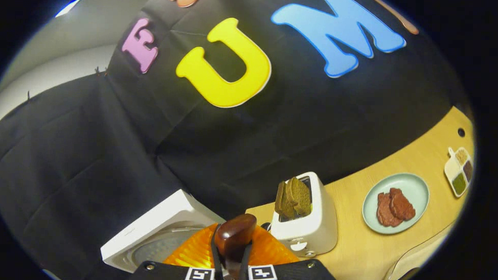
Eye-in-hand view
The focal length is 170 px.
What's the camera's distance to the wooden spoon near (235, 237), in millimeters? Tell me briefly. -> Roughly 85 mm from the viewpoint.
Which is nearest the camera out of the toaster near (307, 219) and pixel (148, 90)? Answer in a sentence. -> The toaster near (307, 219) is nearer the lens.
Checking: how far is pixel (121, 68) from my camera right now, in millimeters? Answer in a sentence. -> The depth is 575 mm.
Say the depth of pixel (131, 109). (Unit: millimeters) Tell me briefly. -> Estimated at 648 mm.
